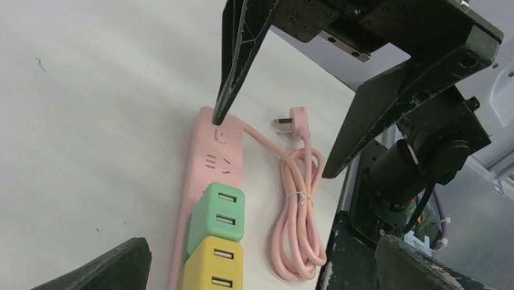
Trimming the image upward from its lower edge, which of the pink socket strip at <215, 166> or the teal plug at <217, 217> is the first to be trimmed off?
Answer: the teal plug
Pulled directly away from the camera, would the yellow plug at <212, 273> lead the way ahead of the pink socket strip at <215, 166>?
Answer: no
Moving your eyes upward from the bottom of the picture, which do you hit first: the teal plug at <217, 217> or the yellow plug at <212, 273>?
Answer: the yellow plug
